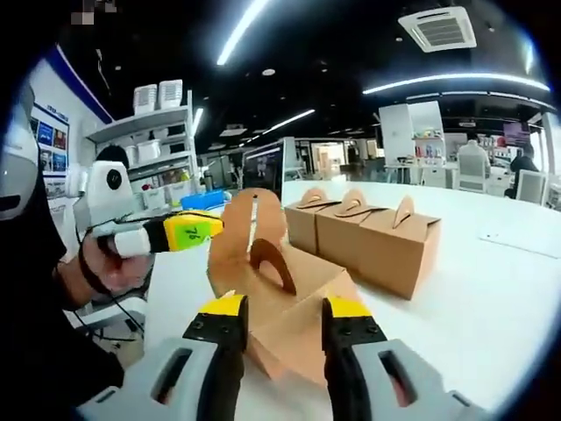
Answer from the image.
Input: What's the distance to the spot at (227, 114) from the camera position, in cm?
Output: 406.2
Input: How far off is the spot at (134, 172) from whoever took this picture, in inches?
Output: 64.6
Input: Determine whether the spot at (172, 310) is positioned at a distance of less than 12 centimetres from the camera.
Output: Nope
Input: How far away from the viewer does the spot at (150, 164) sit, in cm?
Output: 162.4
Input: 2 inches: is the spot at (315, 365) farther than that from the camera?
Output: Yep
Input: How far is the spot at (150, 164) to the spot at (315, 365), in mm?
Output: 2257
